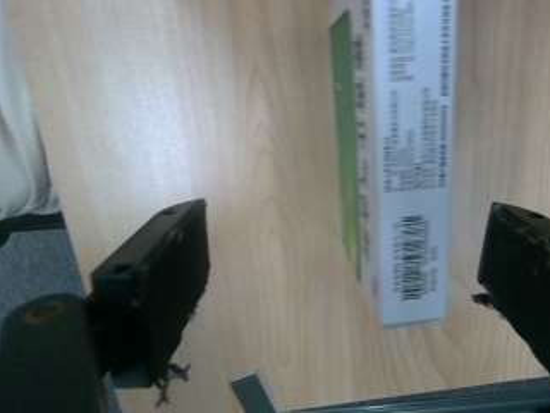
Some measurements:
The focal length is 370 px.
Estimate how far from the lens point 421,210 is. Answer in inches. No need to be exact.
5 inches from the camera.
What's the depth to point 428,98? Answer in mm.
Looks like 127 millimeters.
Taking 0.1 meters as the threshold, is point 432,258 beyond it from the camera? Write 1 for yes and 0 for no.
1
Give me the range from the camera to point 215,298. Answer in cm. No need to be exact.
Close to 26 centimeters.
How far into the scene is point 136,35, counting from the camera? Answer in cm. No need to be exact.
It's about 21 centimeters away.
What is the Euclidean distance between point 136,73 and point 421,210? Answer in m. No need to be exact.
Looks like 0.17 meters.
